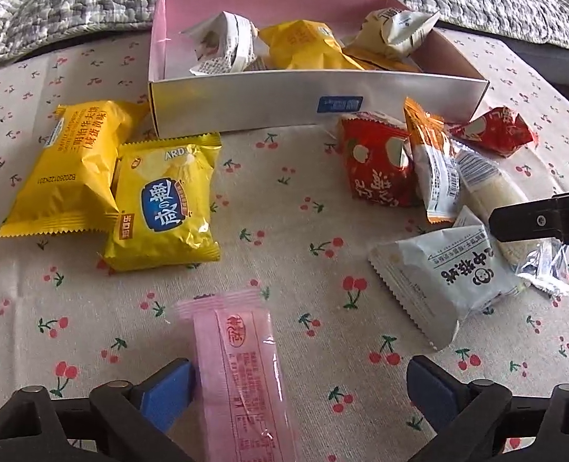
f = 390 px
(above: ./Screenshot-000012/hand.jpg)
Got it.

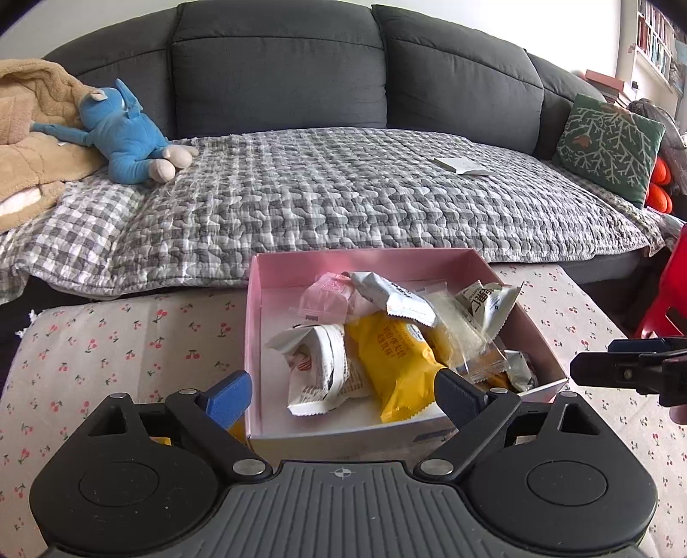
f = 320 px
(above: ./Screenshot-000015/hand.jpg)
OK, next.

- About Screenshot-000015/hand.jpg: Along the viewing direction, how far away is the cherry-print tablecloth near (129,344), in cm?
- I'd say 27 centimetres.
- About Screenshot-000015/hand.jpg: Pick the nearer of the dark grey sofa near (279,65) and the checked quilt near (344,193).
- Pretty sure it's the checked quilt.
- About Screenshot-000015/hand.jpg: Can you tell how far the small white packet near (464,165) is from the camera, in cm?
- The small white packet near (464,165) sits about 51 centimetres away.
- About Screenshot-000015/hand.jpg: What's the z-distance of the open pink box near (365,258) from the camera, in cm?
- 34 centimetres from the camera.
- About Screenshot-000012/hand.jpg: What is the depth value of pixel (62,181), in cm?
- Close to 18 centimetres.
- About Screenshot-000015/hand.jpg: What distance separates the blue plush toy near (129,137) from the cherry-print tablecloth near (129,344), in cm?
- Estimated: 44 centimetres.
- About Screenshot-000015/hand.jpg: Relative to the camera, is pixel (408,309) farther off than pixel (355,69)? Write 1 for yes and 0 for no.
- 0
